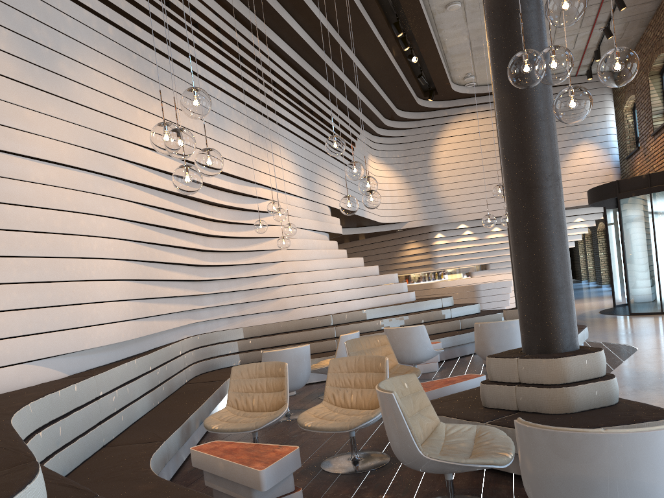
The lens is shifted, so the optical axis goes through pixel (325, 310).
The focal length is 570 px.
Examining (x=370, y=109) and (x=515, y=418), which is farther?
(x=370, y=109)

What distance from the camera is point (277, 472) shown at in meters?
3.32

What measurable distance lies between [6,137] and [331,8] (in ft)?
22.3

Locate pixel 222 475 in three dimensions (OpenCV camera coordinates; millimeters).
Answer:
(-641, 1022, 3546)

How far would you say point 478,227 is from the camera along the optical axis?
16377mm

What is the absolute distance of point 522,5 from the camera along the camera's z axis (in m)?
3.75

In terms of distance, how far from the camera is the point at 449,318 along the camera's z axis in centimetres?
968

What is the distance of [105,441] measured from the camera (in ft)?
13.8

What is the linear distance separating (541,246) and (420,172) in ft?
41.3

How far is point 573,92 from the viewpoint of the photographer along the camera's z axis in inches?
100

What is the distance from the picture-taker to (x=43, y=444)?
10.6 feet

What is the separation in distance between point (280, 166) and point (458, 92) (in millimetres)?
8150

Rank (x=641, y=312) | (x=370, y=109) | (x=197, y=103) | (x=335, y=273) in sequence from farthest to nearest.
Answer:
(x=370, y=109), (x=641, y=312), (x=335, y=273), (x=197, y=103)

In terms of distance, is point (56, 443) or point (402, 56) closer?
point (56, 443)

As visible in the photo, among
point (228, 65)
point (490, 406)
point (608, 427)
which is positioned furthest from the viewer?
point (228, 65)

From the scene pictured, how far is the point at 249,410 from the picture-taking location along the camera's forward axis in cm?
486

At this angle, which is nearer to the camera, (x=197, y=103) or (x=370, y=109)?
(x=197, y=103)

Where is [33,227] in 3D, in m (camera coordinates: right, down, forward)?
(-2.07, -0.59, 4.06)

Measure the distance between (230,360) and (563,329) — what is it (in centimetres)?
523

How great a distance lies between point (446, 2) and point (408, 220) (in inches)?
254

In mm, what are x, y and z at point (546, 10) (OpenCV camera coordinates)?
(959, -1303, 2482)

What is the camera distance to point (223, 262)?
769 cm

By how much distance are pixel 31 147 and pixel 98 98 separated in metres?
1.03
